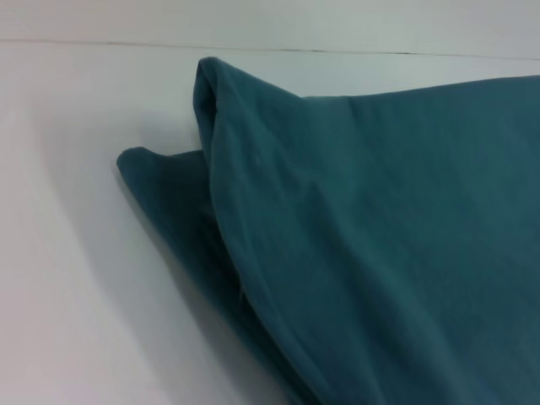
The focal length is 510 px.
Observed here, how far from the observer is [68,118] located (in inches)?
11.28

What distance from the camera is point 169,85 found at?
1.108ft

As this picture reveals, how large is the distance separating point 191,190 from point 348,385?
127 mm

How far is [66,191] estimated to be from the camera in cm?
25.3

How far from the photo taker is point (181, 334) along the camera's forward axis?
0.737 feet

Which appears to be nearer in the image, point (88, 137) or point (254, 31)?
point (88, 137)

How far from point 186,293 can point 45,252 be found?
64 mm

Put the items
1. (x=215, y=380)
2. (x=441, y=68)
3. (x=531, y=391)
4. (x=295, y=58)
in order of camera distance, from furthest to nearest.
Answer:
(x=441, y=68)
(x=295, y=58)
(x=531, y=391)
(x=215, y=380)

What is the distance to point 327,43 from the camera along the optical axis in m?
0.459

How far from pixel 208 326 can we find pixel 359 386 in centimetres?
7.0

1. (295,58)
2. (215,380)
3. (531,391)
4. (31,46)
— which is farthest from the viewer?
(295,58)

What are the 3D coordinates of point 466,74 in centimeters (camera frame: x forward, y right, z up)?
(52.2, 20.3, 13.3)

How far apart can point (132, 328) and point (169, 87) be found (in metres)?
0.175

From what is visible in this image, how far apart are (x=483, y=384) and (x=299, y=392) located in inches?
3.77

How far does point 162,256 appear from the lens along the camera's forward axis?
0.248m

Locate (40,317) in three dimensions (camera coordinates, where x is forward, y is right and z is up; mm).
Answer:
(208, -90, -45)

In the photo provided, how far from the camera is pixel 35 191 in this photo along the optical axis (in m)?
0.247

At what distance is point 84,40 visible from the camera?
33.8 centimetres

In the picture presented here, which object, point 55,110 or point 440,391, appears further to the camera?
point 55,110

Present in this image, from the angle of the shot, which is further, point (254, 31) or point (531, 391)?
point (254, 31)

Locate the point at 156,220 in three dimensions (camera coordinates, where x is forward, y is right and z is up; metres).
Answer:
(0.254, -0.053, -0.007)

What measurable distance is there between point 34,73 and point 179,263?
0.488 ft

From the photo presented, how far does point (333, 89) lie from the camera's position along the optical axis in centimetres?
40.8
